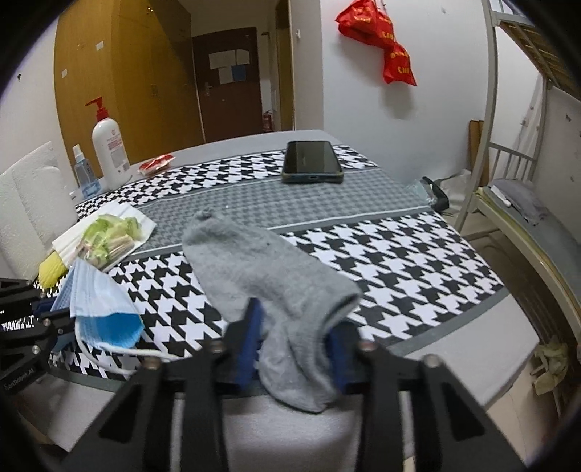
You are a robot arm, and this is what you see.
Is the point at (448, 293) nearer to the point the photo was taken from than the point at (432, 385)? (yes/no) no
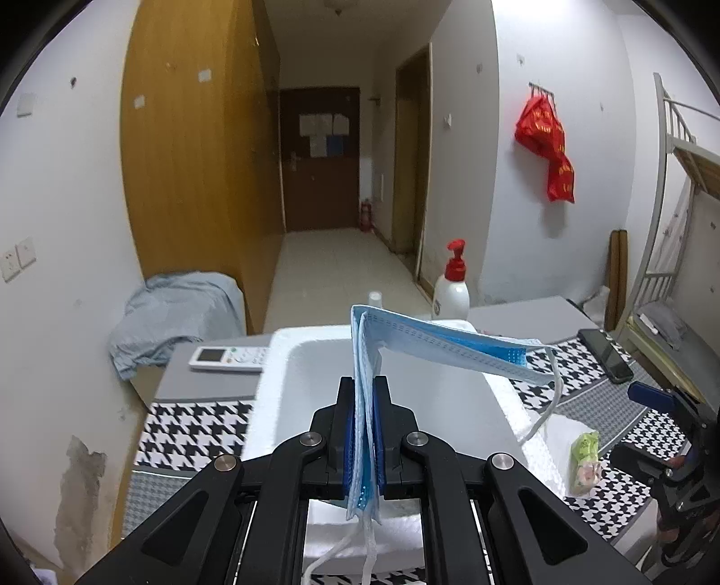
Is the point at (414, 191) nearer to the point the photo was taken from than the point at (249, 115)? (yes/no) no
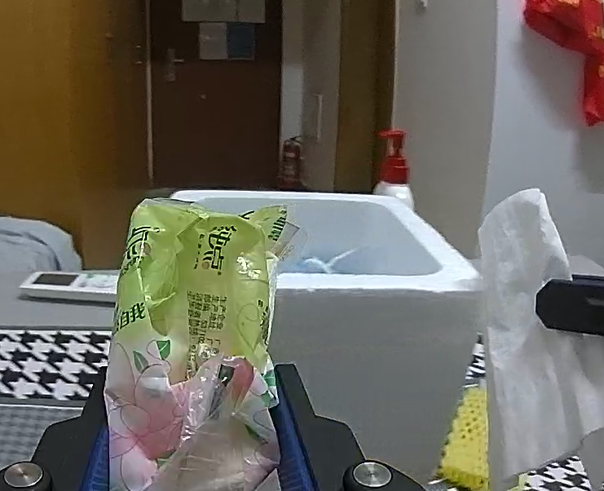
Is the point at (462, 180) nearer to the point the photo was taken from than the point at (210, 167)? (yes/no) yes
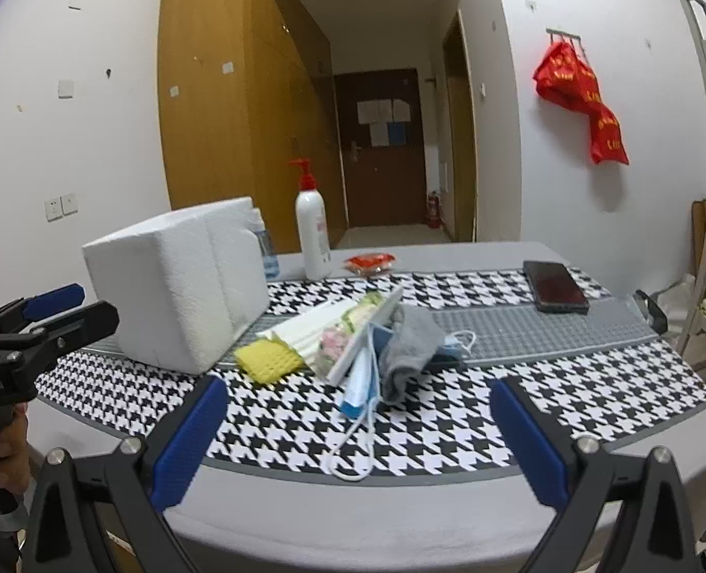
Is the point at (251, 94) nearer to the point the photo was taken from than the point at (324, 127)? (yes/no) yes
